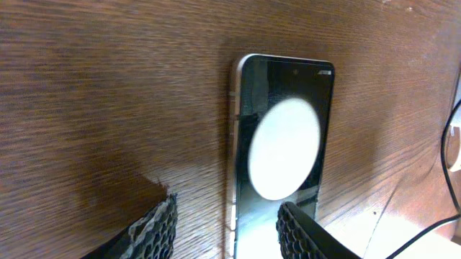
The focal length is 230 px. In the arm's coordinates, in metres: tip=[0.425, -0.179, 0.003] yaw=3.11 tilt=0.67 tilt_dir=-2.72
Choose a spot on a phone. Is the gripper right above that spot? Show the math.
Phone: pixel (276, 81)
Spot straight below the gripper: (206, 195)
Offset right in the image ≈ 0.032 m
Offset up in the image ≈ 0.053 m
Image right, in the arm's axes = (cos(yaw), sin(yaw)) = (cos(3.11), sin(3.11)) = (-1.000, 0.032)
Image up, in the arm's axes = (-sin(yaw), cos(yaw)) = (-0.032, -1.000)
Move = offset right · image right + offset up · image up = 0.032 · (-1.000, 0.032) + 0.053 · (-0.032, -1.000) = (-0.034, -0.052) m
Goal = tip + move = (0.425, -0.179) + (-0.034, -0.052) = (0.391, -0.231) m
Distance to move = √((-0.034)² + (-0.052)²) = 0.062 m
Lined up (within 0.02 m)? 0.062 ≥ 0.02, so no
